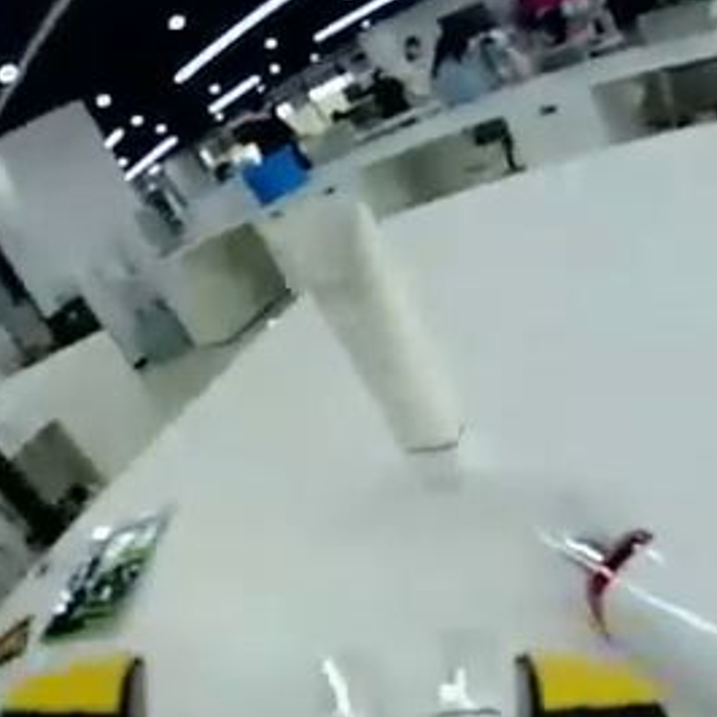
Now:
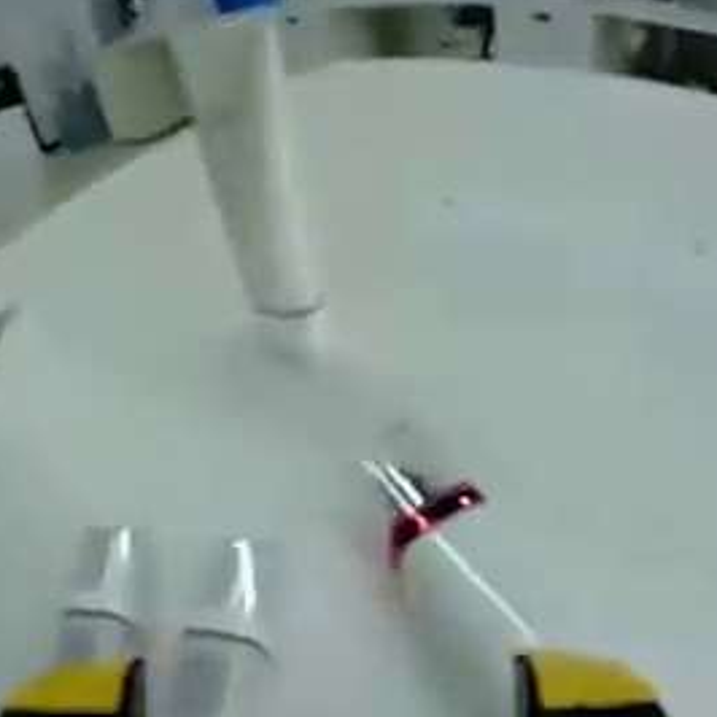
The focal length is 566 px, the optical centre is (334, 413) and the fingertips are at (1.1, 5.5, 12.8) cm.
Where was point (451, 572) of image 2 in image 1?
[650, 610]
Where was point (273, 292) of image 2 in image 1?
[421, 431]
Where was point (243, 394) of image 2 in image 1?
[411, 523]
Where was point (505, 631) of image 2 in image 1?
out of view
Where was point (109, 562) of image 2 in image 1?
[333, 685]
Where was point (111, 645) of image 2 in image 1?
out of view
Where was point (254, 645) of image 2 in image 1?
[493, 713]
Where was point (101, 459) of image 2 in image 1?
[301, 608]
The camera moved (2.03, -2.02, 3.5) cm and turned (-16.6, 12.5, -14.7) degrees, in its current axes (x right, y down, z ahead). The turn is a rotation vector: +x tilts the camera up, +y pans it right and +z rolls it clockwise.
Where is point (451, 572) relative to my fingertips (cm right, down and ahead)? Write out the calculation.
Match in image 1: (650, 610)
Lens distortion: too large to triangulate
Estimated depth ~ 18.4 cm
Right of the camera ~ 4.0 cm
Down from the camera ~ 5.4 cm
From the fingertips = (right, down, depth) - fingertips = (4.0, 5.4, 18.4) - (1.1, 5.5, 12.8) = (2.9, -0.1, 5.6) cm
Would the fingertips close on that exact spot? no
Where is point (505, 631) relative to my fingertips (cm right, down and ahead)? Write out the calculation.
Match in image 1: out of view, so can't triangulate
Estimated depth ~ 17.6 cm
Right of the camera ~ 5.8 cm
Down from the camera ~ 7.4 cm
From the fingertips = (right, down, depth) - fingertips = (5.8, 7.4, 17.6) - (1.1, 5.5, 12.8) = (4.7, 1.9, 4.8) cm
Would the fingertips close on that exact spot? no
